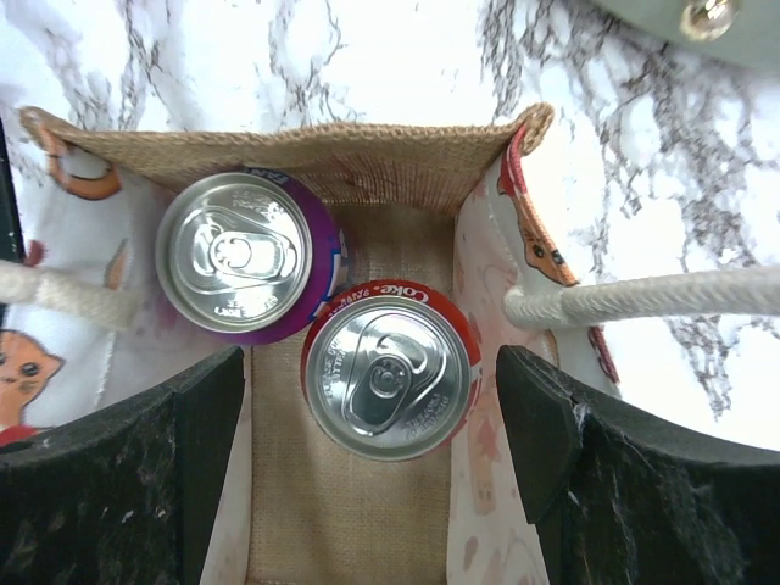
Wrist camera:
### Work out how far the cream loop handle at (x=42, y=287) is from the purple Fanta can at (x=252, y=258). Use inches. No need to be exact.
They're about 2 inches apart.

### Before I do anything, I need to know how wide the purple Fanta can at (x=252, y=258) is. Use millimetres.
61 millimetres, roughly.

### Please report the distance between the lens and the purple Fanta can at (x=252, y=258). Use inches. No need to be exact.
6 inches or so.

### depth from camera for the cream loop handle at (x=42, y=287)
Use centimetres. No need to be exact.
Estimated at 13 centimetres.

